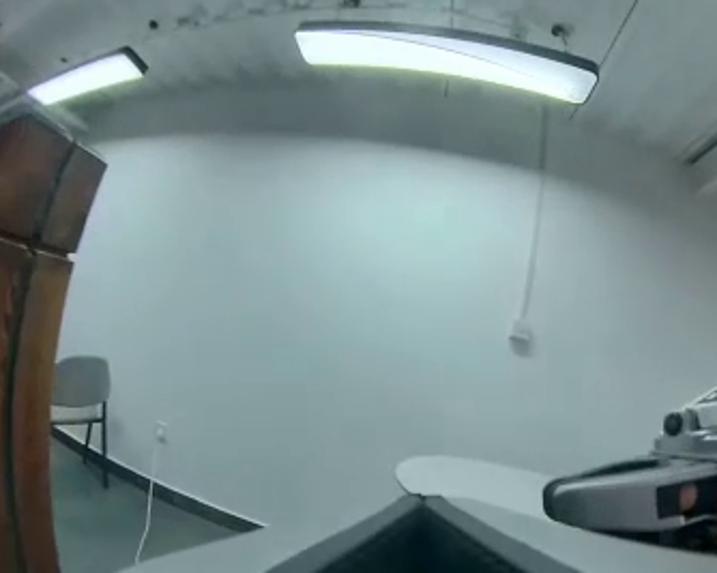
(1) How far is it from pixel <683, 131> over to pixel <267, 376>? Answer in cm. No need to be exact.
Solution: approx. 262 cm
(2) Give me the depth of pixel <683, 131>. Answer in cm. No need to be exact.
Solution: approx. 123 cm
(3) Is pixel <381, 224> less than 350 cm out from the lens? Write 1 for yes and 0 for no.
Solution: 1
